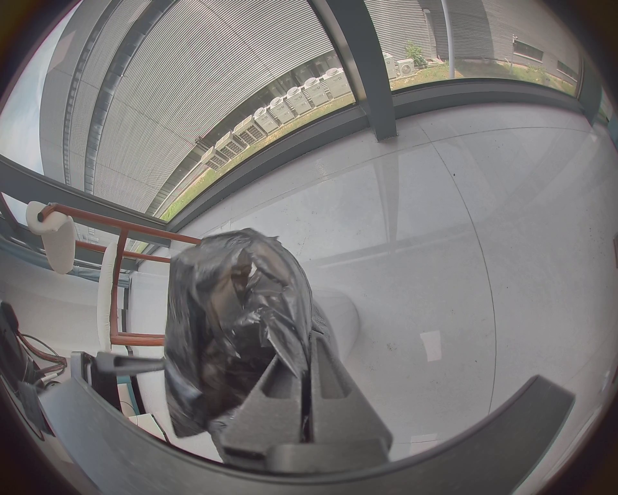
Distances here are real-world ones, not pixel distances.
**What's the distance between pixel (194, 191) and pixel (189, 218)? A rough figure will do.**
Estimated: 177 mm.

**Identify the one closer to the camera: pixel (180, 207) or pixel (387, 299).**
Should be pixel (387, 299).

**Ranking pixel (189, 218) and pixel (409, 279) by distance from the camera, which comes out farther?**
Pixel (189, 218) is more distant.

